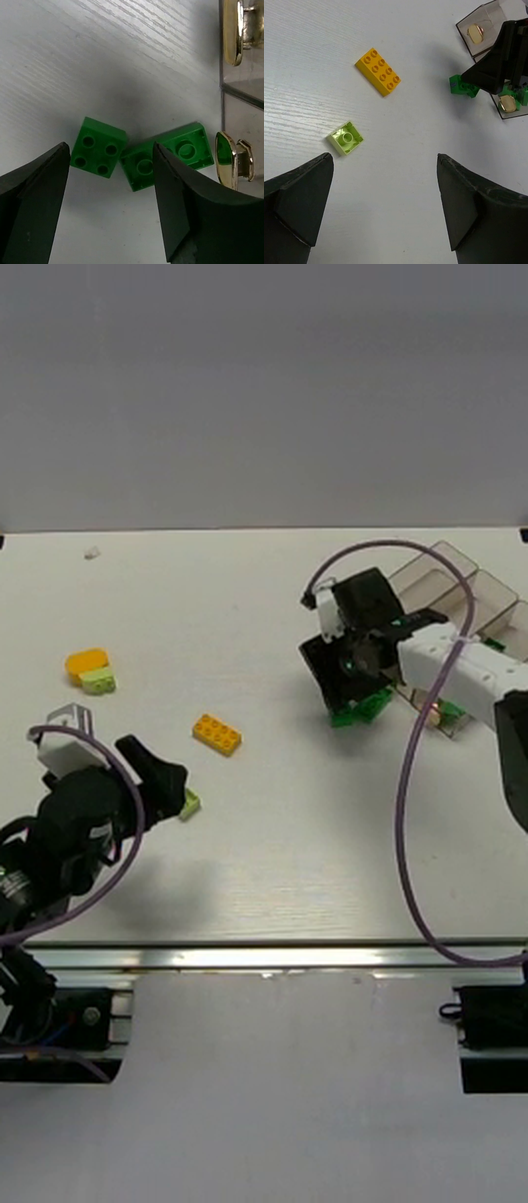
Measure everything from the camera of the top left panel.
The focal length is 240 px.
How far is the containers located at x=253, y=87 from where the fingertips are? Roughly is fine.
9 cm

